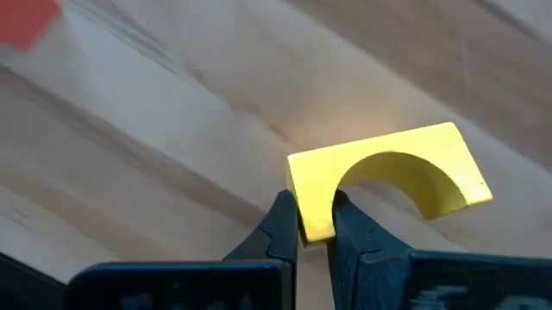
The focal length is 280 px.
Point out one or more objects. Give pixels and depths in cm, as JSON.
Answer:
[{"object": "yellow arch block", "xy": [389, 176], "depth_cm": 11.5}]

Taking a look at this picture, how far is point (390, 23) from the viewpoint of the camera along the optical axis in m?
0.12

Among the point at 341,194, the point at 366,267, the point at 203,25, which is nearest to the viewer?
the point at 366,267

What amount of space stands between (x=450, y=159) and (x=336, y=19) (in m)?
0.07

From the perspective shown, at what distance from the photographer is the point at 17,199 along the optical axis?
0.468ft

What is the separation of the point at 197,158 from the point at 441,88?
11.9cm

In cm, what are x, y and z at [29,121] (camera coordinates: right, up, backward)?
(-12.2, 1.7, -13.4)

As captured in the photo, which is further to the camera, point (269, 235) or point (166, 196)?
point (166, 196)

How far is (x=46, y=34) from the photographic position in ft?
0.41

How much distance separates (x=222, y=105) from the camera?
131 millimetres

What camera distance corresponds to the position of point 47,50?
12.7cm

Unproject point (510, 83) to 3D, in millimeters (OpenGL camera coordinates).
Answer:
(104, 33, -126)

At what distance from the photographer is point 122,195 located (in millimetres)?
141

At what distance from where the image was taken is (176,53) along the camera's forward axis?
126 millimetres

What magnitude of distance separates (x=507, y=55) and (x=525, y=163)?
52 millimetres

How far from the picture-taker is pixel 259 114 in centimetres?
13.1

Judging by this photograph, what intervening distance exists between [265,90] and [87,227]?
0.384ft

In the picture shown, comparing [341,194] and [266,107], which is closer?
[341,194]
